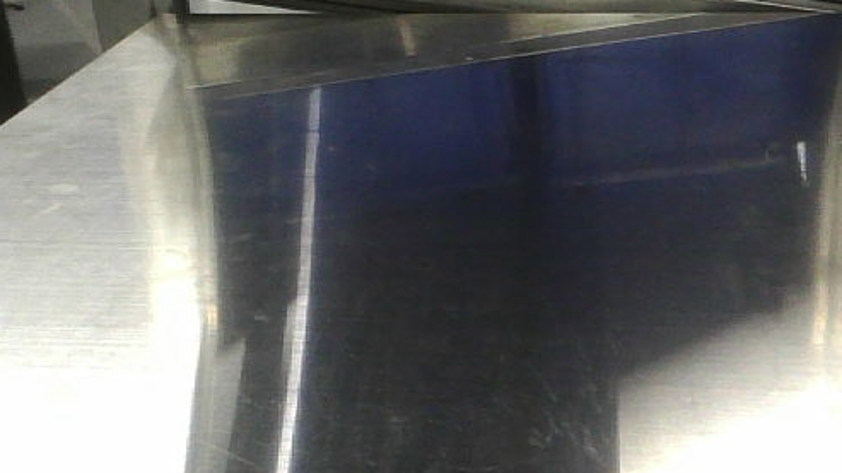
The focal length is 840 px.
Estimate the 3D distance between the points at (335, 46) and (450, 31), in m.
0.10
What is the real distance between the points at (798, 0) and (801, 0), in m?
0.003
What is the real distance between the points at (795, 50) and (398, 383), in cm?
60.5
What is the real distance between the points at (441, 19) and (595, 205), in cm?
34.6
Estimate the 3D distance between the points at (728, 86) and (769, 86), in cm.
4.0
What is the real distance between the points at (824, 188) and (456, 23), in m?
0.37
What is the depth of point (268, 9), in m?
0.76
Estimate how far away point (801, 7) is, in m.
0.71
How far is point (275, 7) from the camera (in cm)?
76.1
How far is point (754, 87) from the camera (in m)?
0.78
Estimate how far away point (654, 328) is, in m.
0.30
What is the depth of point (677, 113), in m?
0.80
